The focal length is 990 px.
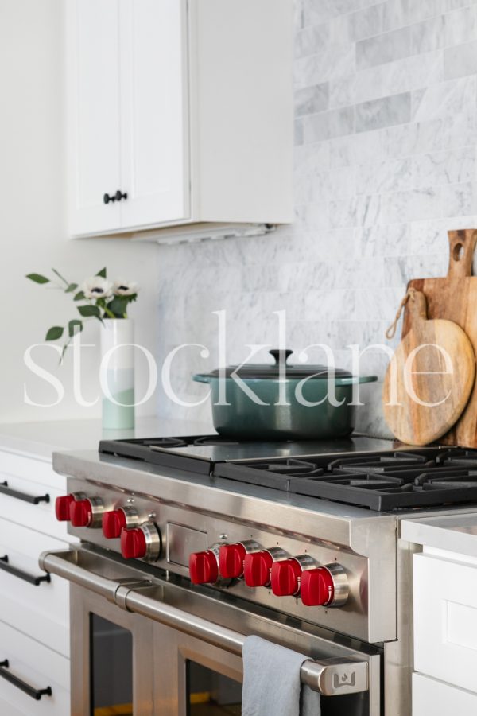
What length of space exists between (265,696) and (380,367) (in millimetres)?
1187

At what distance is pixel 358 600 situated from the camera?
4.63 feet

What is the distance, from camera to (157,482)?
191 cm

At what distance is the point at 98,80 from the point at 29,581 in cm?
155

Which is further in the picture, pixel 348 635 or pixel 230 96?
pixel 230 96

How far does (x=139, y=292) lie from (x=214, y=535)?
1.86m

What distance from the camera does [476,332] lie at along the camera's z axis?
214cm

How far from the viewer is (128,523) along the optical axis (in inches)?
79.1

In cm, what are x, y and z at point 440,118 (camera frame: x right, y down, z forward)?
(47, -56, 230)

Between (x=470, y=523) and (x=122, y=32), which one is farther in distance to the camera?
(x=122, y=32)

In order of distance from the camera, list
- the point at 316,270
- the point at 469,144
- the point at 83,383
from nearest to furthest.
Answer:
the point at 469,144
the point at 316,270
the point at 83,383

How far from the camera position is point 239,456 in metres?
1.99

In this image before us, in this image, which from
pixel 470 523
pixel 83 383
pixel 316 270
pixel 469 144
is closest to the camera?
pixel 470 523

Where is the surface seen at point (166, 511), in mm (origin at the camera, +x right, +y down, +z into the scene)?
(-139, 296, 1911)

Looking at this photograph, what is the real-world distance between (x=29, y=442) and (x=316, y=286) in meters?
0.90

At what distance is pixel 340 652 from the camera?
4.71ft

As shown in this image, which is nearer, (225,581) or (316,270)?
(225,581)

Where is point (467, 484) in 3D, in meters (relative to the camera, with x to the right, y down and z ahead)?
(0.37, 0.20, 1.59)

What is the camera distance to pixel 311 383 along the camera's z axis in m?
2.26

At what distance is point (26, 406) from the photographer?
329cm

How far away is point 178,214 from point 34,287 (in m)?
0.81

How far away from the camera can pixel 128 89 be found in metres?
2.93

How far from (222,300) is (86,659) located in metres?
1.32
